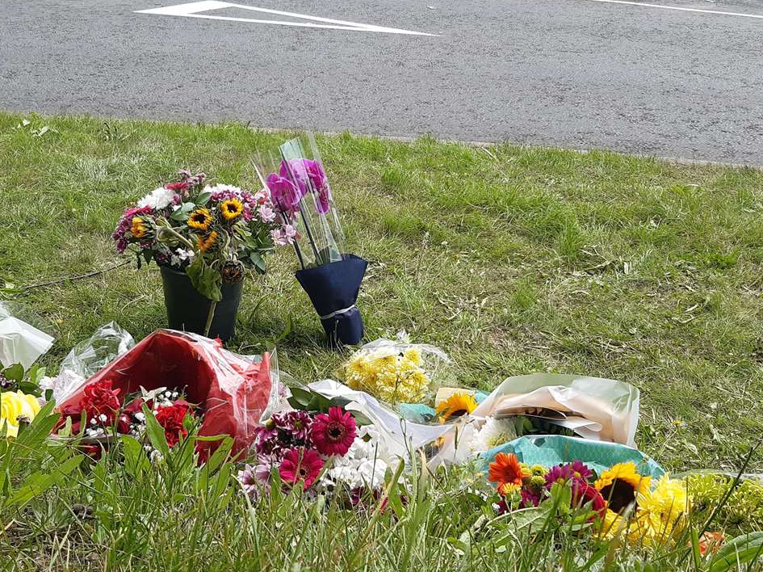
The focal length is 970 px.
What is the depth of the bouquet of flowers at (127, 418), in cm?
238.9
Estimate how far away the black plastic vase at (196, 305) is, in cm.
360.9
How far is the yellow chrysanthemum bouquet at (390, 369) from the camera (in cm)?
319.9
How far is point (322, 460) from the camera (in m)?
2.250
